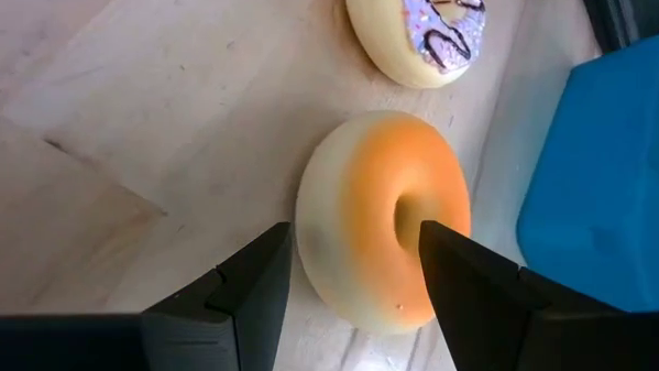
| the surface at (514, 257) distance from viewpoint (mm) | 247 |
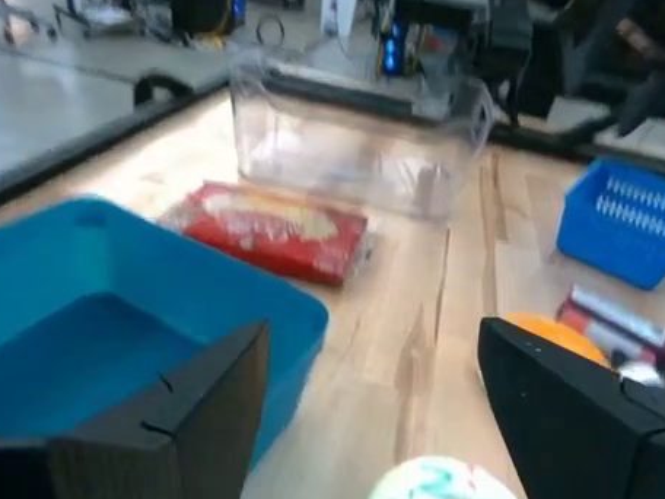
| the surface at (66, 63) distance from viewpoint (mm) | 3344 |
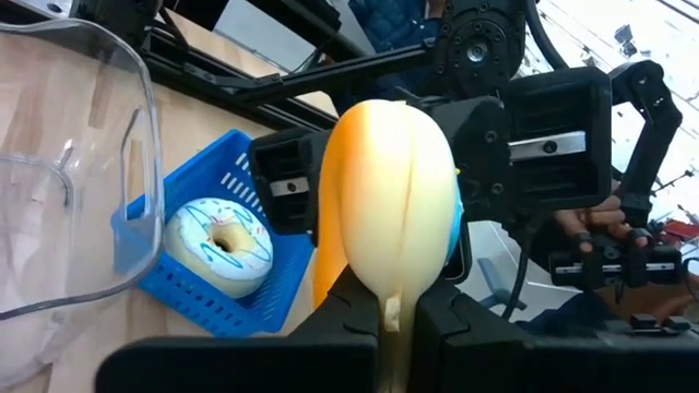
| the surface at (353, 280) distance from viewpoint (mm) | 81 |
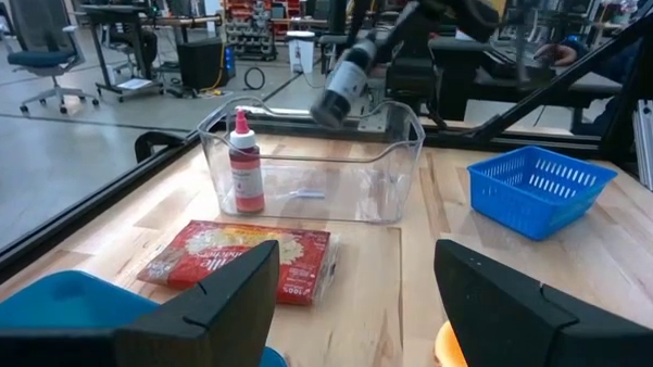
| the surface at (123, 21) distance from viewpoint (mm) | 3709 |
